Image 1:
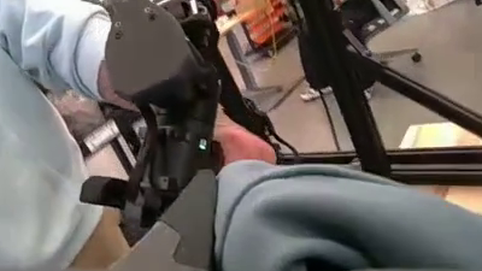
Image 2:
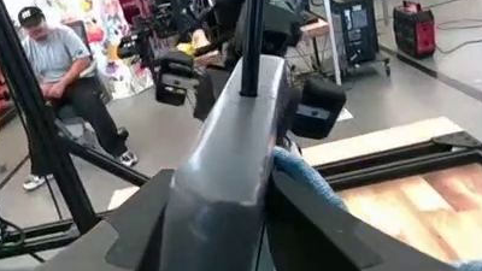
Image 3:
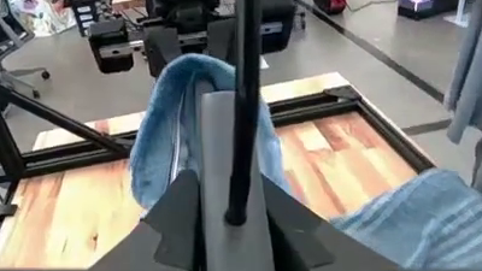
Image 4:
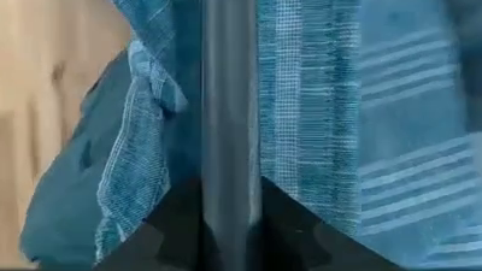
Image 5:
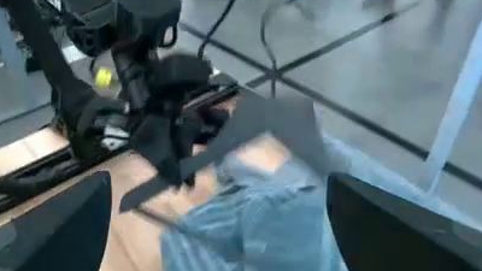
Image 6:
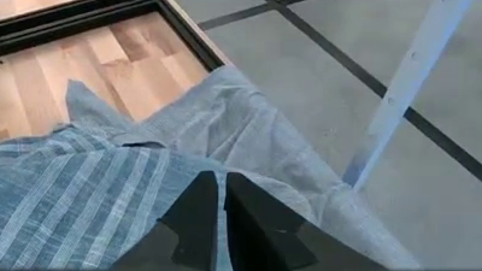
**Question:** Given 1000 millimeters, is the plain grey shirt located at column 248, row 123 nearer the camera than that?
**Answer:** yep

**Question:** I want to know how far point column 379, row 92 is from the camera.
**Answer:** 1916 millimeters

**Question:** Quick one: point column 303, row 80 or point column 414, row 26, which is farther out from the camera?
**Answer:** point column 414, row 26

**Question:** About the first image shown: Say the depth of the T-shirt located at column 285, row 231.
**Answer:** 71 millimeters

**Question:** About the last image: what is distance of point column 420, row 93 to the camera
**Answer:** 1915 millimeters

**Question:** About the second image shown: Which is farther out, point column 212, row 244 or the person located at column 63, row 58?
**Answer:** the person located at column 63, row 58

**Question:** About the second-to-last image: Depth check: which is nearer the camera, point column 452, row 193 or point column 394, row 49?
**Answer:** point column 452, row 193

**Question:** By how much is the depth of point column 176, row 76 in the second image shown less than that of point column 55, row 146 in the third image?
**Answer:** 468 millimeters

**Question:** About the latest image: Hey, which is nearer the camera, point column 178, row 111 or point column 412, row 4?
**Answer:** point column 178, row 111

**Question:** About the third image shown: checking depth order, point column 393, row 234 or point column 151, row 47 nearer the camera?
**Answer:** point column 151, row 47

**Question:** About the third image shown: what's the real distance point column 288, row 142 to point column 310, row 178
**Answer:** 116 millimeters

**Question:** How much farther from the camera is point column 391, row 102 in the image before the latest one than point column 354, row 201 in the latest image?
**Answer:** 1929 millimeters

